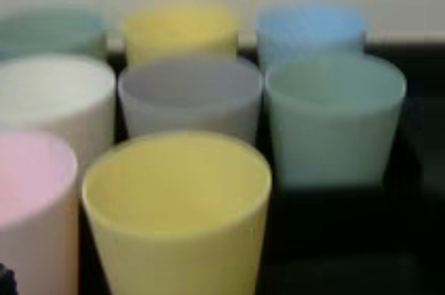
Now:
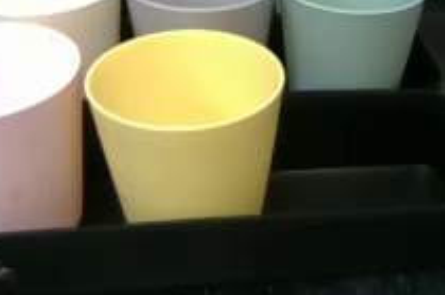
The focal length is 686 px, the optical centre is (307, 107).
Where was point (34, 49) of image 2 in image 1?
[33, 155]
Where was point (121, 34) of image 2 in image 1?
[115, 135]
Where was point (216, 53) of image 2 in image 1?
[205, 157]
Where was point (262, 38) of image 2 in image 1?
[250, 137]
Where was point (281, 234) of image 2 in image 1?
out of view
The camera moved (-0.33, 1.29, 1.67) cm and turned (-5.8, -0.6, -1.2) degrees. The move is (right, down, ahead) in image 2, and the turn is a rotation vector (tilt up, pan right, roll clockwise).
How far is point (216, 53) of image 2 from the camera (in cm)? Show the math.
Same point in image 1: (205, 157)
Lens distortion: small
Corrected for the turn = (205, 157) rotated by (5.8, 0.6, 1.2) degrees = (212, 85)
Disparity in y = 85 - 53 = 32 px
Pixels from centre = 85 - 107 = -22 px
Depth = (focal length * move down - pixels from centre * move ahead) / disparity = (686 * 1.29 - (-22) * 1.67) / 32 = (884.94 - (-36.74)) / 32 = 921.68 / 32 = 28.8 cm
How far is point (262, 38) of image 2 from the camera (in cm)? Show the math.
Same point in image 1: (250, 137)
Lens distortion: small
Corrected for the turn = (250, 137) rotated by (5.8, 0.6, 1.2) degrees = (257, 66)
Disparity in y = 66 - 38 = 28 px
Pixels from centre = 66 - 107 = -41 px
Depth = (focal length * move down - pixels from centre * move ahead) / disparity = (686 * 1.29 - (-41) * 1.67) / 28 = (884.94 - (-68.47)) / 28 = 953.41 / 28 = 34.1 cm
